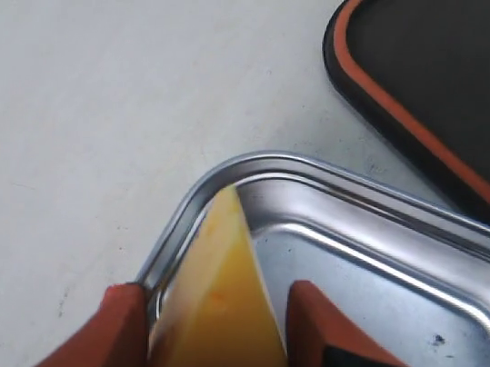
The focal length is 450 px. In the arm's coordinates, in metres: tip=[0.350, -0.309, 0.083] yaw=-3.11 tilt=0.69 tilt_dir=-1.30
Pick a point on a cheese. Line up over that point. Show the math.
Cheese: at (222, 318)
Where the gripper would land: (255, 326)
Error right in the image: about 0.006 m (as if seen from straight overhead; perspective puts the point's pixel left of the landing spot)
Error up in the image: about -0.001 m
Image right, in the arm's axes = (cos(yaw), sin(yaw)) = (cos(-3.11), sin(-3.11)) = (-1.000, -0.032)
Image up, in the arm's axes = (-sin(yaw), cos(yaw)) = (0.032, -1.000)
Move = error right * image right + error up * image up = 0.006 * (-1.000, -0.032) + (-0.001) * (0.032, -1.000) = (-0.006, 0.001) m
Target = tip + move = (0.350, -0.309) + (-0.006, 0.001) = (0.344, -0.308) m
Distance to move = sqrt((-0.006)^2 + 0.001^2) = 0.006 m
Lined up to begin with (within 0.02 m)? 0.006 < 0.02, so yes
